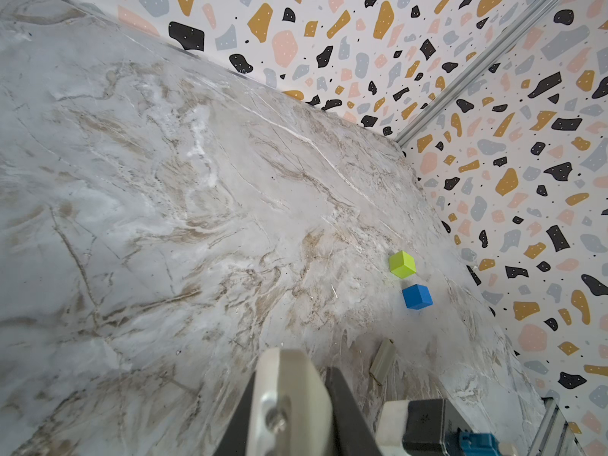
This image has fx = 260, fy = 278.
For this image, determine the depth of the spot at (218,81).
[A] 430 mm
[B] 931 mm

A

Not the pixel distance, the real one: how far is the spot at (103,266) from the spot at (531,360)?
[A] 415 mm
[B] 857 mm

B

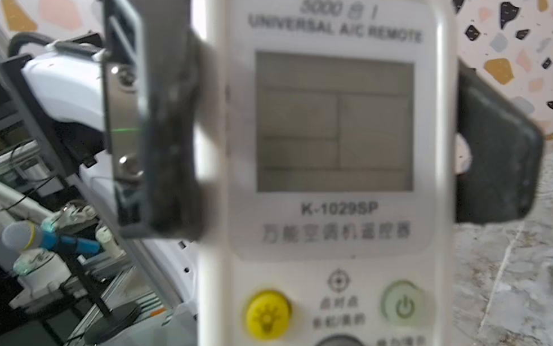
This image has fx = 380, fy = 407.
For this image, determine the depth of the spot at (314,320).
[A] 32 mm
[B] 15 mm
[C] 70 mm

C

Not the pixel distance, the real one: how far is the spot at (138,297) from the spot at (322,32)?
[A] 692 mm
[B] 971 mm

B

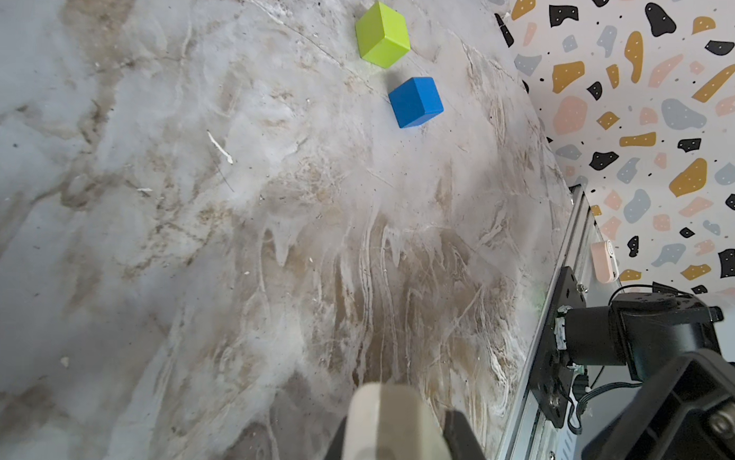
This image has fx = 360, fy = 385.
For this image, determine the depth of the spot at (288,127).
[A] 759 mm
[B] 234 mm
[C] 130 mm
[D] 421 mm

B

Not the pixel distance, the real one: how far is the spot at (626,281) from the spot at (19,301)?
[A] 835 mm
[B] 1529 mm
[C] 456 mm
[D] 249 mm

A

